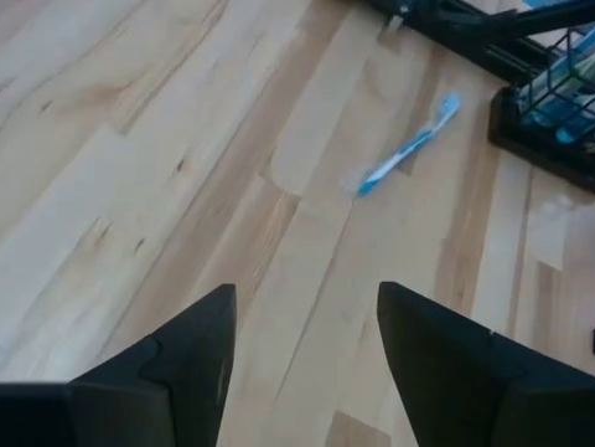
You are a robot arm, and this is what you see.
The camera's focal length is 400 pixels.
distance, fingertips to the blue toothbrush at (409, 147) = 332 millimeters
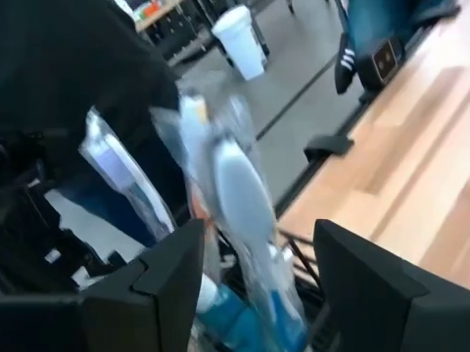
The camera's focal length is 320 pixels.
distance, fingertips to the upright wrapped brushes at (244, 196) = 49 millimeters
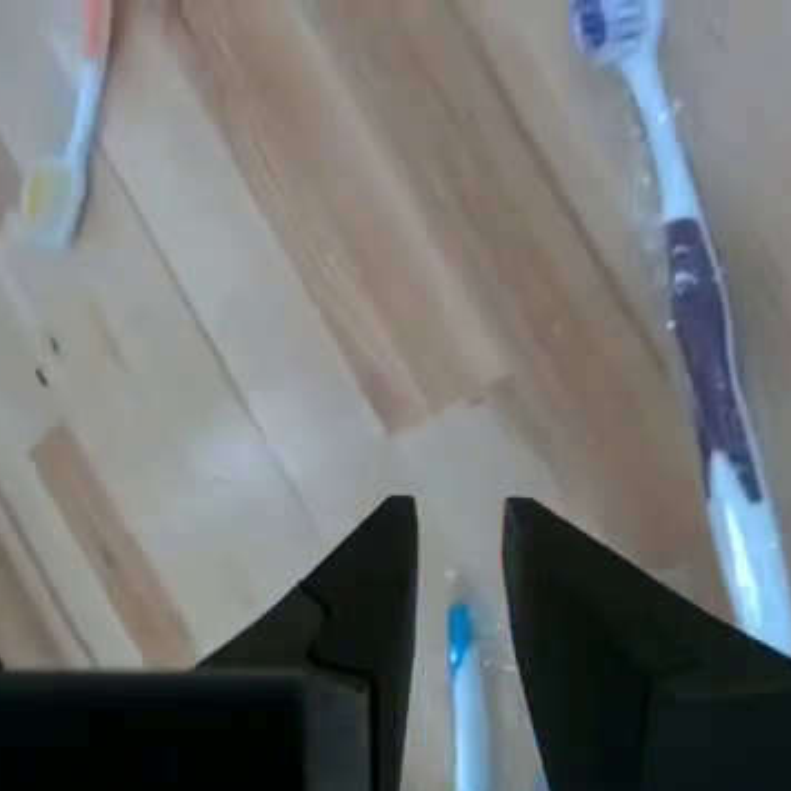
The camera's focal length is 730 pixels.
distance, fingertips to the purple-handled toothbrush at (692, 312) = 79 millimeters
